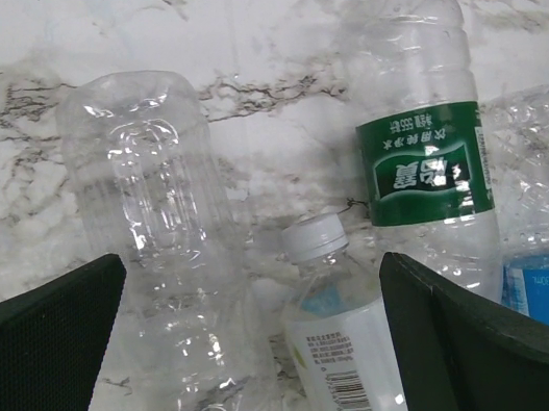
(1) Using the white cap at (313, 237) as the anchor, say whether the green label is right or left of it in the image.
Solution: Right
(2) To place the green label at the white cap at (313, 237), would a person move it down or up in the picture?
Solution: Down
